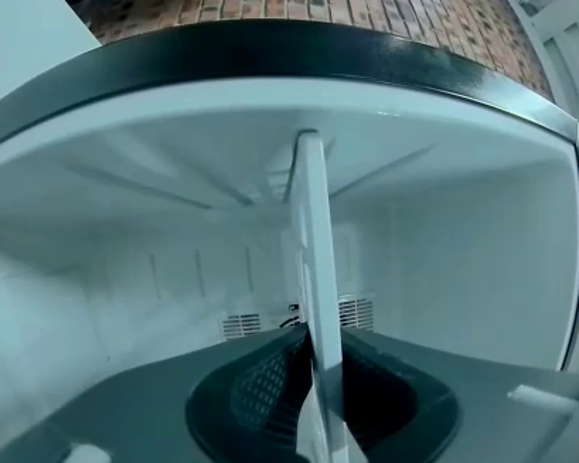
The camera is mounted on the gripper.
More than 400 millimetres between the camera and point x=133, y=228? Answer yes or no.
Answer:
no
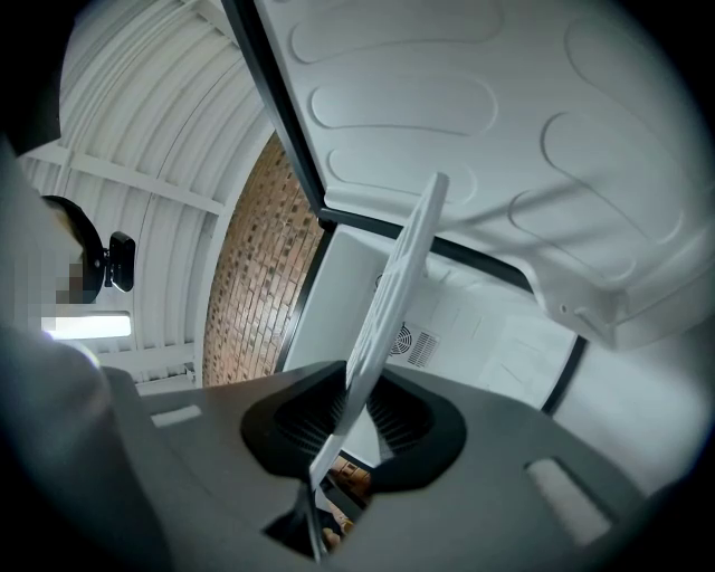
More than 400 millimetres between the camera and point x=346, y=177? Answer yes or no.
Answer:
no
